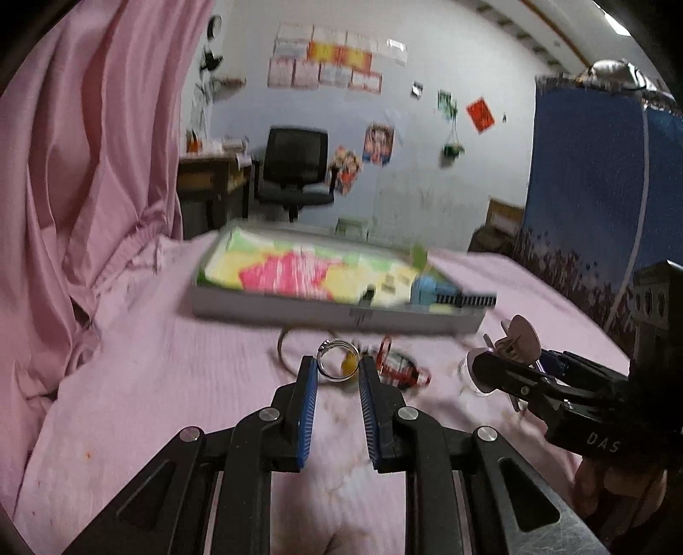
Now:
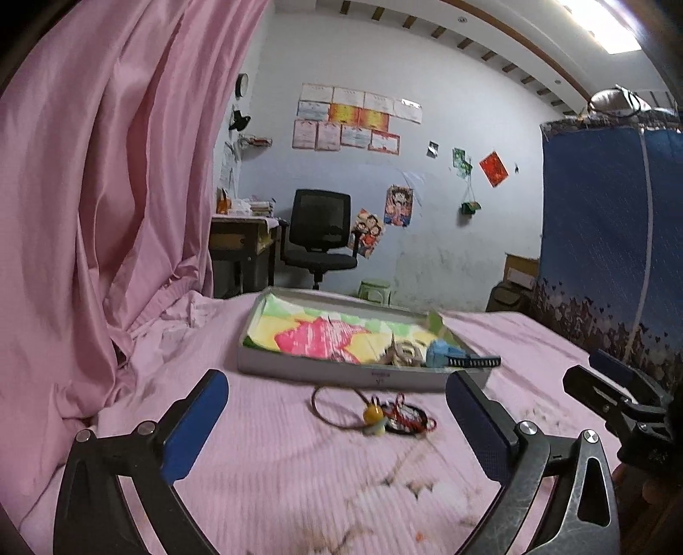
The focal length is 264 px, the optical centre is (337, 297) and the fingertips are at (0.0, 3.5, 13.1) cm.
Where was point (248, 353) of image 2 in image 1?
[205, 292]
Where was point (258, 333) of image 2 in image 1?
[219, 270]
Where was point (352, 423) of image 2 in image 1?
[328, 378]
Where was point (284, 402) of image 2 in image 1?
[245, 352]
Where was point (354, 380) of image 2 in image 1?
[328, 320]
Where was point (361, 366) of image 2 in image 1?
[337, 305]
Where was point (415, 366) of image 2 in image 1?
[399, 304]
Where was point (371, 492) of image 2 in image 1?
[360, 476]
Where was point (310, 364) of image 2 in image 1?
[276, 303]
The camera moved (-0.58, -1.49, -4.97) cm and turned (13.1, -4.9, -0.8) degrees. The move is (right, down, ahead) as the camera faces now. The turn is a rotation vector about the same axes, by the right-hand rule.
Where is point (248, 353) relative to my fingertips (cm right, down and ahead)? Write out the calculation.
Match in image 1: (205, 292)
Lens distortion: too large to triangulate
Depth by eye ≈ 26.9 cm
Right of the camera ≈ -9.6 cm
Down from the camera ≈ 6.0 cm
Offset = (right, down, depth) - fingertips = (-9.6, 6.0, 26.9) - (0.0, 3.5, 13.1) = (-9.6, 2.5, 13.8) cm
Between the fingers? no
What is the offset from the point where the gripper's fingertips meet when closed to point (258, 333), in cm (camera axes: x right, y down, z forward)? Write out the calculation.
Match in image 1: (219, 270)
Lens distortion: too large to triangulate
Depth by eye ≈ 37.2 cm
Right of the camera ≈ -11.7 cm
Down from the camera ≈ 5.3 cm
Offset = (right, down, depth) - fingertips = (-11.7, 5.3, 37.2) - (0.0, 3.5, 13.1) = (-11.7, 1.8, 24.1) cm
Between the fingers? no
